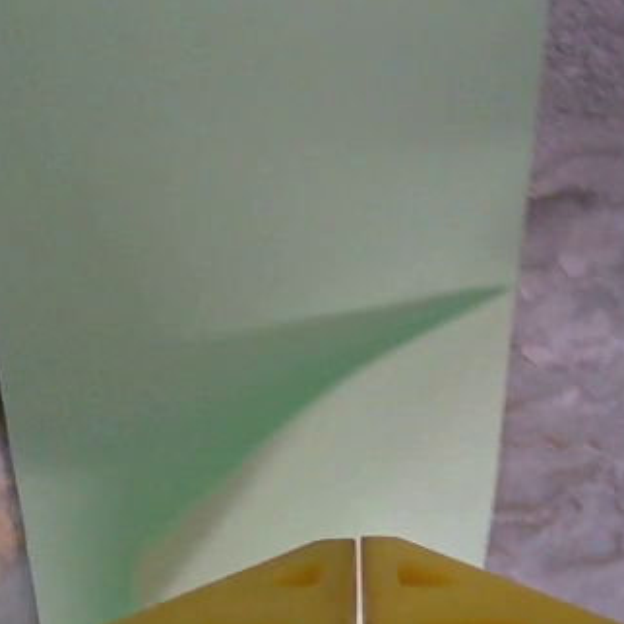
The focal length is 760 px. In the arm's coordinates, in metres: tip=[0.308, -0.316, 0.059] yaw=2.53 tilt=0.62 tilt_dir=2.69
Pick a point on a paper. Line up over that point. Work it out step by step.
Paper: at (247, 51)
Spot straight below the gripper: (212, 437)
Offset right in the image ≈ 0.009 m
Offset up in the image ≈ 0.060 m
Image right, in the arm's axes = (cos(yaw), sin(yaw)) = (cos(2.53), sin(2.53)) = (-0.819, 0.574)
Image up, in the arm's axes = (-sin(yaw), cos(yaw)) = (-0.574, -0.819)
Move = offset right * image right + offset up * image up = 0.009 * (-0.819, 0.574) + 0.060 * (-0.574, -0.819) = (-0.042, -0.044) m
New position = tip + move = (0.308, -0.316) + (-0.042, -0.044) = (0.266, -0.360) m
Distance to move = sqrt((-0.042)^2 + (-0.044)^2) = 0.061 m
Lined up to begin with (within 0.02 m)? 0.061 >= 0.02, so no
